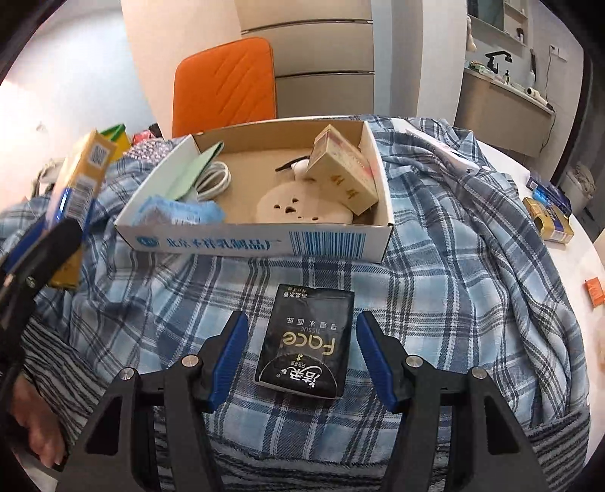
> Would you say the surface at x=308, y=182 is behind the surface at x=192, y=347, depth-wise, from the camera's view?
yes
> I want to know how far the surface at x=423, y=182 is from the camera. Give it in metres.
0.217m
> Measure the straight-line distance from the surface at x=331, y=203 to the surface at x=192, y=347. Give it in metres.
0.155m
